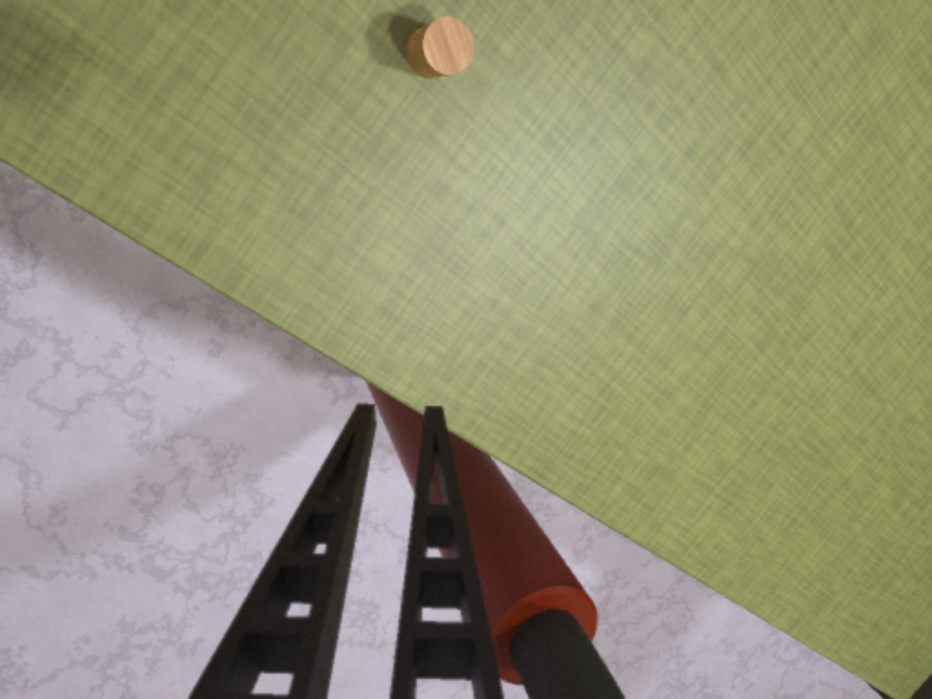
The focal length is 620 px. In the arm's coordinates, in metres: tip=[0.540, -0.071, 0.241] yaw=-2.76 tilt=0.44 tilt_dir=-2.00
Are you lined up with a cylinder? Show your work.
Cylinder: at (439, 48)
Where the gripper would land: (296, 207)
Gap right in the picture ≈ 0.066 m
Gap up in the picture ≈ 0.076 m
Picture right, in the arm's axes = (cos(yaw), sin(yaw)) = (cos(-2.76), sin(-2.76)) = (-0.928, -0.372)
Picture up, in the arm's axes = (-sin(yaw), cos(yaw)) = (0.372, -0.928)
Move = gap right × picture right + gap up × picture up = 0.066 × (-0.928, -0.372) + 0.076 × (0.372, -0.928) = (-0.033, -0.095) m
New position = tip + move = (0.540, -0.071) + (-0.033, -0.095) = (0.507, -0.166) m
Length of the move = √((-0.033)² + (-0.095)²) = 0.101 m
Lined up (within 0.02 m)? 0.101 ≥ 0.02, so no
